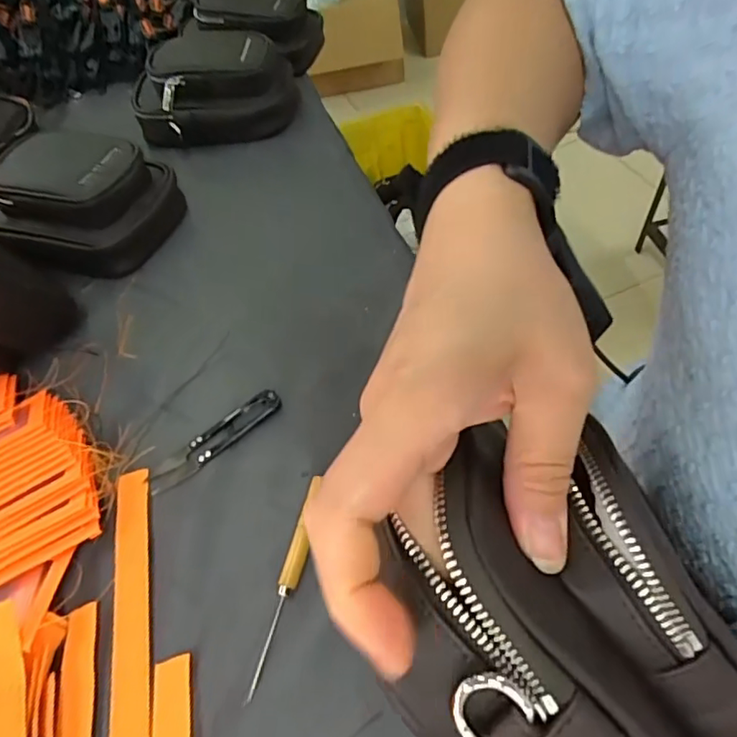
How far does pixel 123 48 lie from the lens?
0.662m

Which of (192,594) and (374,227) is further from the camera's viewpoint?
(374,227)

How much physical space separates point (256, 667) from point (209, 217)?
1.294 feet

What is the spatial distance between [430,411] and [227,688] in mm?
238

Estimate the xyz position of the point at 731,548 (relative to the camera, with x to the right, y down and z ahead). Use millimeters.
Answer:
(138, 67, 211)

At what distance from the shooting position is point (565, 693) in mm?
161

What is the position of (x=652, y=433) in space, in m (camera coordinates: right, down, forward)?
(0.128, 0.029, 0.247)

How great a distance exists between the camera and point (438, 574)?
17.0 centimetres

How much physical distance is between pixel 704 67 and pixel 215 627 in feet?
1.227

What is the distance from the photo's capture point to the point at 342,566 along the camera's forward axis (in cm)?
15.2

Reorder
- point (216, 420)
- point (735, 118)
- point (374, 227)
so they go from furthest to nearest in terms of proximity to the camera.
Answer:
point (374, 227) → point (216, 420) → point (735, 118)

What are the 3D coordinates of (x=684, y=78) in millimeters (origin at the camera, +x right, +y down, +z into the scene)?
(142, -131, 234)

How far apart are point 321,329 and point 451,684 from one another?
12.32 inches

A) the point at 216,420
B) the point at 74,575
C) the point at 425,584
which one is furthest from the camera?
the point at 216,420

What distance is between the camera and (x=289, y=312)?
46.6 cm

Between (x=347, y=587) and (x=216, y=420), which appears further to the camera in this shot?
(x=216, y=420)

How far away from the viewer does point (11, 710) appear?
304 mm

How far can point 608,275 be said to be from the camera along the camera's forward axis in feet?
4.530

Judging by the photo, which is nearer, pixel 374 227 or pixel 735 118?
pixel 735 118

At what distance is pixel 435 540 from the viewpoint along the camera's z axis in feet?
0.570

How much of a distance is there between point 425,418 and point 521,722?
0.085 m

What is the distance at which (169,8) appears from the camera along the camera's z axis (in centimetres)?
65.8

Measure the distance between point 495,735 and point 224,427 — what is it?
0.283 metres
